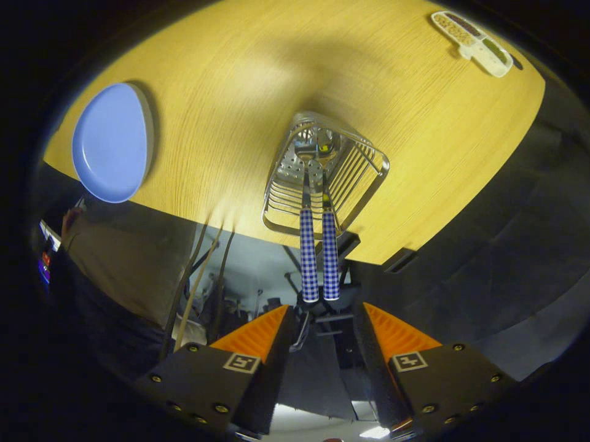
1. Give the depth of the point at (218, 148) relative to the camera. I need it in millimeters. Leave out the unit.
246
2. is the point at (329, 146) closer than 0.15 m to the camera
nope
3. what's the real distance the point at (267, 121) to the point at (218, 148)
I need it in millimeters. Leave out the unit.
78
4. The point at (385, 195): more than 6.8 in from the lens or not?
yep
